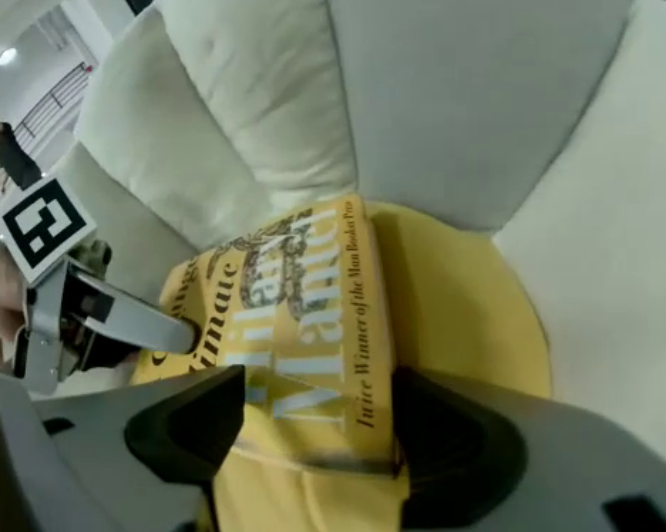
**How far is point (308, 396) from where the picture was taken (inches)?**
I'd estimate 3.2 in.

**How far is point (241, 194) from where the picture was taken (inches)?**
I'd estimate 10.2 in.

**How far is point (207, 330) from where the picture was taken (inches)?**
I'd estimate 4.7 in.

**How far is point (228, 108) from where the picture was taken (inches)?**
I'd estimate 7.5 in.

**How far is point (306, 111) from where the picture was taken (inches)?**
I'd estimate 7.2 in.

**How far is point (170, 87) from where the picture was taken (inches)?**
I'd estimate 6.5 in.

